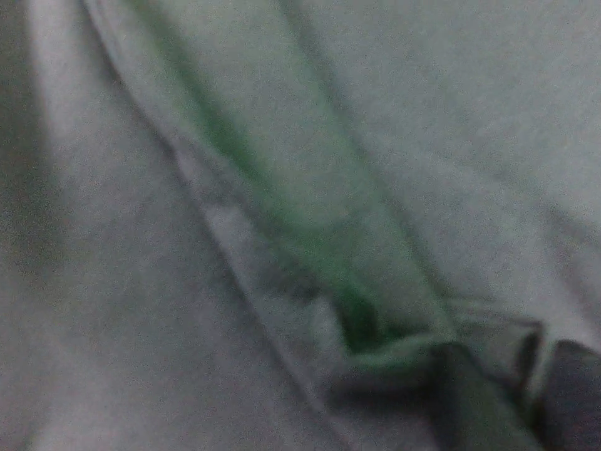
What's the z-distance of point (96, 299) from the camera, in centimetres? 13.2 centimetres
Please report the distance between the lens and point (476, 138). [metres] 0.139 metres
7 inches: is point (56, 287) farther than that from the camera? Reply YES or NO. NO
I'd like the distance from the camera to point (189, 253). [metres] 0.135 metres
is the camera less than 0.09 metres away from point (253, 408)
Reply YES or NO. NO
